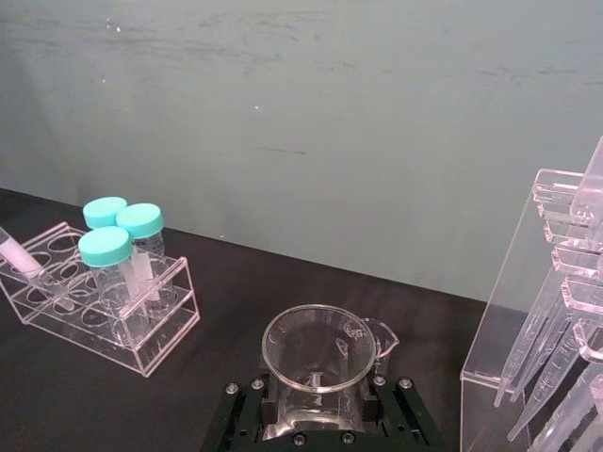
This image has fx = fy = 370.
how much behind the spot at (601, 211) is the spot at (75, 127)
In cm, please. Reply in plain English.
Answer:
The additional distance from the camera to the spot at (75, 127), beyond the spot at (601, 211), is 81.3cm.
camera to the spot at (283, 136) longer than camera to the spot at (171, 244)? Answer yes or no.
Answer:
Yes
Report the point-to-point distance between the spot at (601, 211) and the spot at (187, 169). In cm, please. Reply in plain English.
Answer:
The spot at (601, 211) and the spot at (187, 169) are 86.5cm apart.
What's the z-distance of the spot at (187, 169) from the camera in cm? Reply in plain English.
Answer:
The z-distance from the camera to the spot at (187, 169) is 91.3cm.
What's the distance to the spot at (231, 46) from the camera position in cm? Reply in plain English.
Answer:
The distance from the camera to the spot at (231, 46) is 70.6cm.
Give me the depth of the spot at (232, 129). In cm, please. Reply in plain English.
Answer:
From the lens, the spot at (232, 129) is about 80.6cm away.
